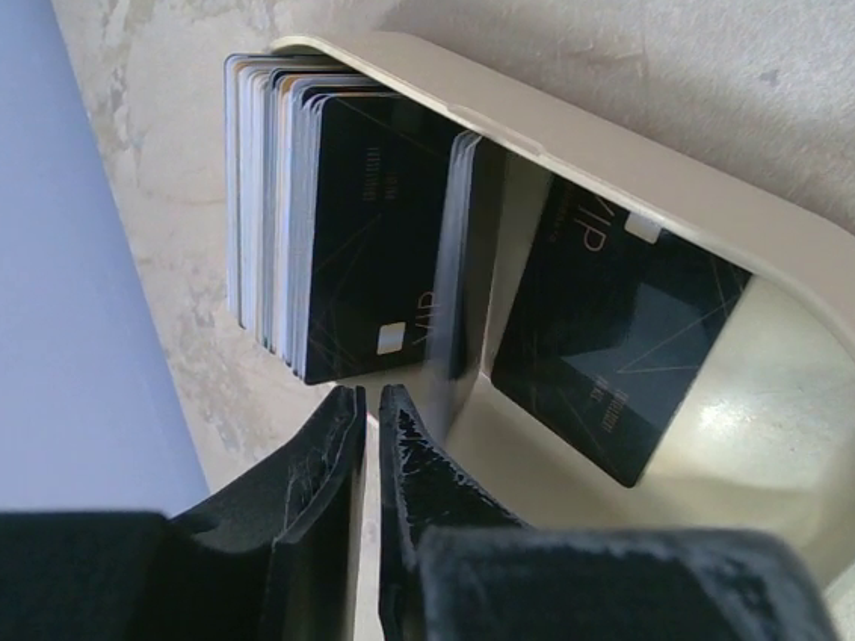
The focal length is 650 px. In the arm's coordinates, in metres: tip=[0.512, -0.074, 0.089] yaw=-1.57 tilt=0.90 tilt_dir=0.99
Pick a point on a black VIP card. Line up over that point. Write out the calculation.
Black VIP card: at (626, 300)
Spot straight below the gripper: (542, 315)
Offset right in the image ≈ 0.025 m
Offset up in the image ≈ 0.013 m
Image right, in the arm's axes = (cos(yaw), sin(yaw)) = (cos(-1.57), sin(-1.57)) = (0.001, -1.000)
Image up, in the arm's axes = (-sin(yaw), cos(yaw)) = (1.000, 0.001)
Move = offset right × image right + offset up × image up = 0.025 × (0.001, -1.000) + 0.013 × (1.000, 0.001) = (0.013, -0.025) m
Goal = tip + move = (0.512, -0.074) + (0.013, -0.025) = (0.525, -0.099) m
Length of the move = √(0.013² + (-0.025)²) = 0.028 m
Lined up before moving (within 0.02 m)? 0.028 ≥ 0.02, so no
